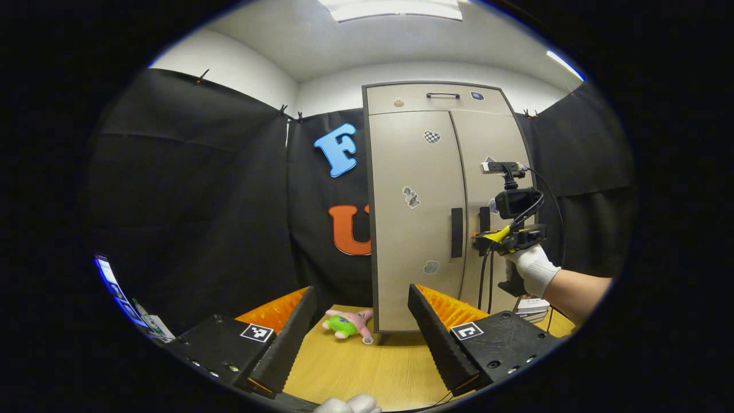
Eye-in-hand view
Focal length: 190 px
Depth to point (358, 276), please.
98 cm.
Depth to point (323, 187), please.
100 cm.
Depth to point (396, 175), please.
47 cm.
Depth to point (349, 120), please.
98 cm.
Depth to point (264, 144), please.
87 cm.
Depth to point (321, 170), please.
100 cm.
